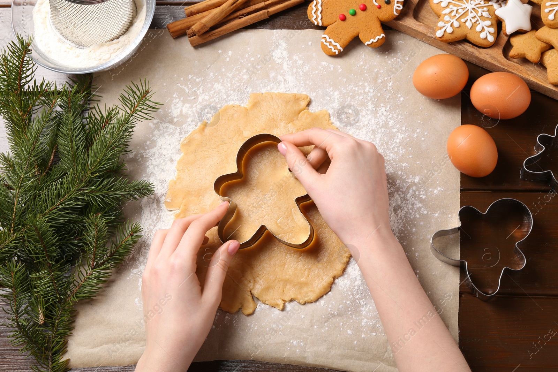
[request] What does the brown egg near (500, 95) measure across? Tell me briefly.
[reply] Approximately 1.7 in.
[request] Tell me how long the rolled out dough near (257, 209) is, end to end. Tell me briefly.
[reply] Looks like 8.0 in.
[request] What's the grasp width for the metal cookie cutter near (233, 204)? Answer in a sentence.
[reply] I'd put it at 3.6 in.
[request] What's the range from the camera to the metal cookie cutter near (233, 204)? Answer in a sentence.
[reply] It's 16.3 in away.
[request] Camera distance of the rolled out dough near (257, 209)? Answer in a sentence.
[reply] The rolled out dough near (257, 209) sits about 16.5 in away.
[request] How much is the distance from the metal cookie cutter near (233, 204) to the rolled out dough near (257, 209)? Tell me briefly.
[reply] Somewhere around 0.9 in.
